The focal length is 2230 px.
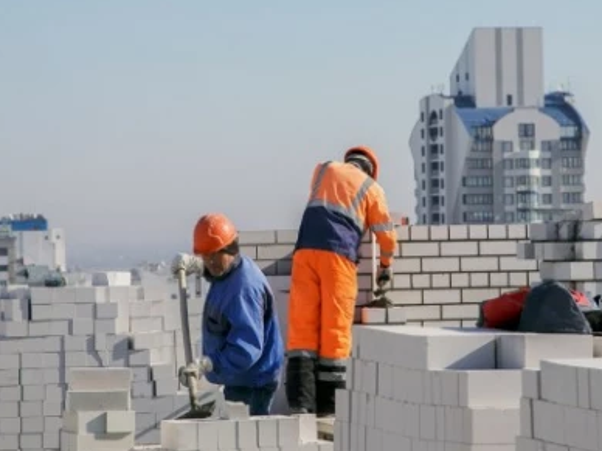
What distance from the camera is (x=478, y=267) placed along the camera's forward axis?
705 inches

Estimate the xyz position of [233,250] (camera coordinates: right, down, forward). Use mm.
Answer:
(-448, 165, 14836)

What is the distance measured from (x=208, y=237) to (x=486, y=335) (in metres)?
4.01

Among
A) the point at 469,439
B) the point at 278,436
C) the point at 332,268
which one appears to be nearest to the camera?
the point at 469,439

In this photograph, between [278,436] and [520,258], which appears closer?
[278,436]

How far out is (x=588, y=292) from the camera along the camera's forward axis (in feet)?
51.7

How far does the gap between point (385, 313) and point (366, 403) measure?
228 inches

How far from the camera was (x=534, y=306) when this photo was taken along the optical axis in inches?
444

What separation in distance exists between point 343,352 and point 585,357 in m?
5.00

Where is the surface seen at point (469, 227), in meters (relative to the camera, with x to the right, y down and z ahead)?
(1.34, 0.01, 17.77)

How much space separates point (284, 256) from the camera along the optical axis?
1791 centimetres

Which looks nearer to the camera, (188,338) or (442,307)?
(188,338)

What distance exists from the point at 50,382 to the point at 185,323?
8.79 ft

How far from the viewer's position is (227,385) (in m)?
15.0

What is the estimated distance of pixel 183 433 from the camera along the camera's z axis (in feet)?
42.5

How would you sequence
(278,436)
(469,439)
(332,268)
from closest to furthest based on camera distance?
(469,439) → (278,436) → (332,268)

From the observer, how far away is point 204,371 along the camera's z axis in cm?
1464

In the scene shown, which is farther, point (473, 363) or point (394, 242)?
point (394, 242)

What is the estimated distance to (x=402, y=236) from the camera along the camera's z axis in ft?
58.1

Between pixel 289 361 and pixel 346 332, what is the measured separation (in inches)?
18.0

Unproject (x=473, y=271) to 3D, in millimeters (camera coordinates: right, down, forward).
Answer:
(1383, 372, 17881)

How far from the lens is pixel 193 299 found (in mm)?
19019

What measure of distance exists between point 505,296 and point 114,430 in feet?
7.93
